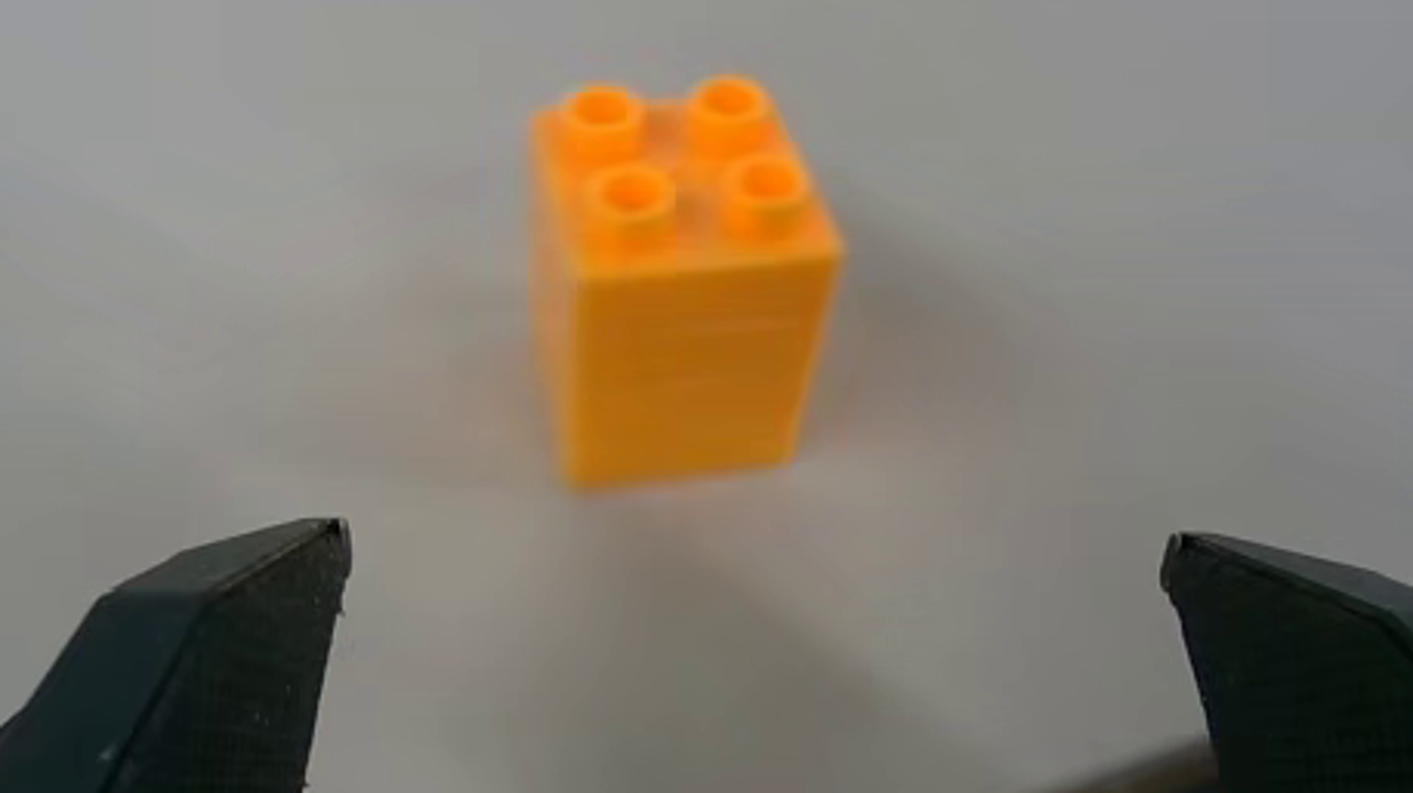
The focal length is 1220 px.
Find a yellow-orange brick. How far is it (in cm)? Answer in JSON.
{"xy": [686, 242], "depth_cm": 13.6}
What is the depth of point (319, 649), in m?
0.097
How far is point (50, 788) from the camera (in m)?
0.060
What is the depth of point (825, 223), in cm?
13.8
